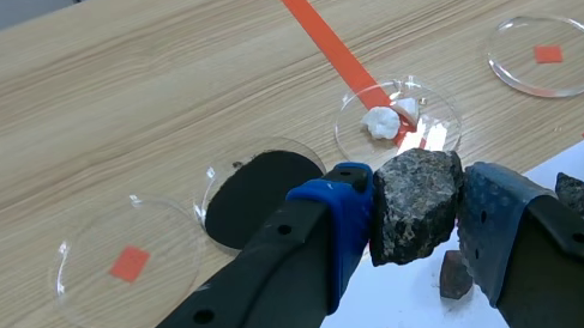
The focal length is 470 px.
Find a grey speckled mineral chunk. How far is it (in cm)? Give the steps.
Pixel: (420, 183)
Edge pixels: (413, 260), (420, 150)
Apparent size = sqrt((420 - 413)^2 + (260 - 150)^2) = 110 px
Physical size ≈ 3.4 cm
Depth = focal length * physical size / apparent size = 470 * 3.4 / 110 = 14.5 cm
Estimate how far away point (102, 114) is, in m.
0.36
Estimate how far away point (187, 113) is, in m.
0.35
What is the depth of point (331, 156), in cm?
32.3
